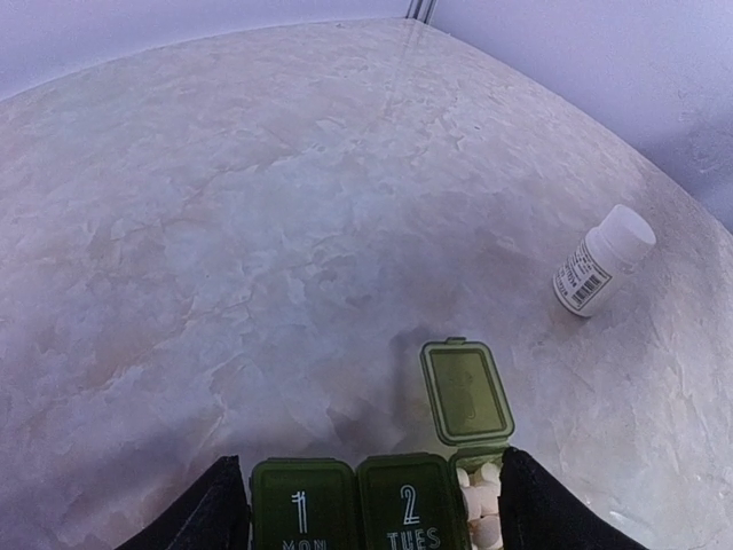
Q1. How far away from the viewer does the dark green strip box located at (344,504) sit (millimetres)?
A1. 96 mm, roughly.

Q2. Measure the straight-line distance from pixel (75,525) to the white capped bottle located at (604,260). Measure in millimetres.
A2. Around 245 mm, point to point.

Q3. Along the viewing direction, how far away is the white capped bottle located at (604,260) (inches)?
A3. It's 7.0 in away.

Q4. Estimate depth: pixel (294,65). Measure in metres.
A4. 0.322 m from the camera.

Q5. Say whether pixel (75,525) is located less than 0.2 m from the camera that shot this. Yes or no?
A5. Yes

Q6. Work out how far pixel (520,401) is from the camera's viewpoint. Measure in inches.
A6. Depth: 6.3 in.

